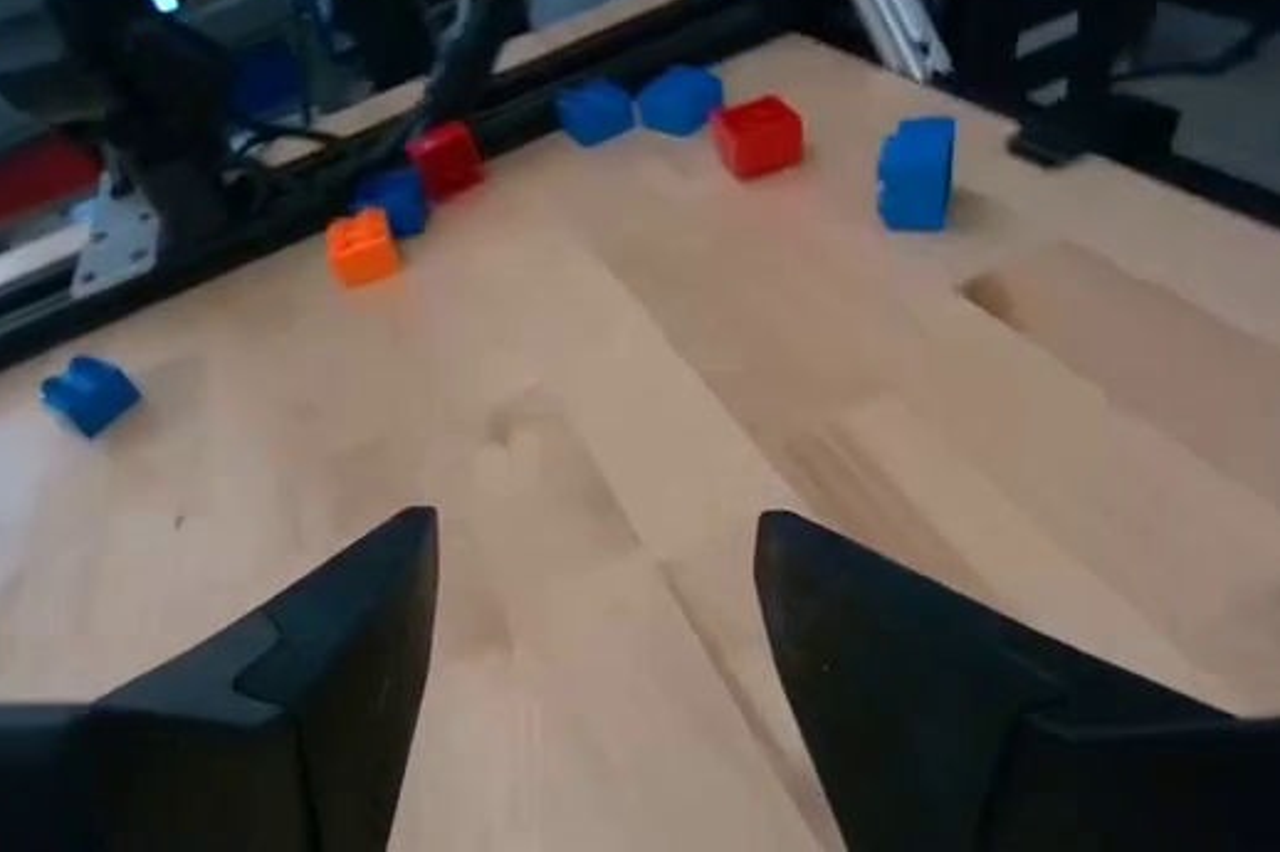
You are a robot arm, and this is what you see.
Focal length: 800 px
Could a parallel gripper set to 1.9cm close around the small blue block at <87, 393>? -> No
What's the camera depth reading for the small blue block at <87, 393>? -> About 36.4cm.
